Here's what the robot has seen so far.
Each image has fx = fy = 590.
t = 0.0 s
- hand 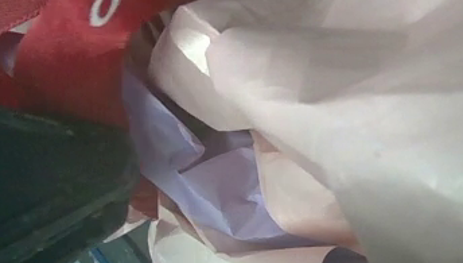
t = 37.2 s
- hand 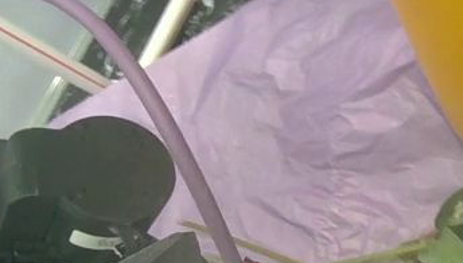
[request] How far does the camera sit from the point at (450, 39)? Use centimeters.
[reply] 32.3
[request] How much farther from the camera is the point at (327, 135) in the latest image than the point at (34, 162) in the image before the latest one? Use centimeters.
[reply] 44.2
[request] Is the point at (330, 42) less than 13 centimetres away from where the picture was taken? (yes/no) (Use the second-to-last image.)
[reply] yes
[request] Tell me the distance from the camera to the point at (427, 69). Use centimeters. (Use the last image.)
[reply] 38.0
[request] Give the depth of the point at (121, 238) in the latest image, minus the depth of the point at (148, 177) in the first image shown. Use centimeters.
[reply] 14.8
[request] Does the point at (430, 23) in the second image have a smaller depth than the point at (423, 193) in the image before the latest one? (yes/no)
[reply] no
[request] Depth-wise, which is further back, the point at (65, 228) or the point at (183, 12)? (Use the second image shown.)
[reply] point at (183, 12)
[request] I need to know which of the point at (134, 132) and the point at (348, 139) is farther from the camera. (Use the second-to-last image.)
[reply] point at (134, 132)
